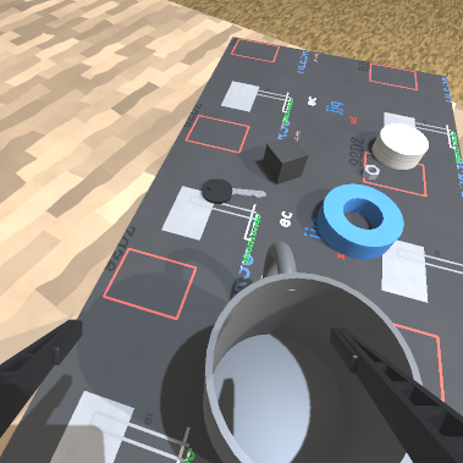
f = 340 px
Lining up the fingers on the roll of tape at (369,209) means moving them 0.135 m right and 0.023 m up.
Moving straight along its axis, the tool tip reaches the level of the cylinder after 0.215 m.
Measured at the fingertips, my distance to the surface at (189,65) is 0.390 m.
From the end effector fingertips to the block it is 0.210 m.
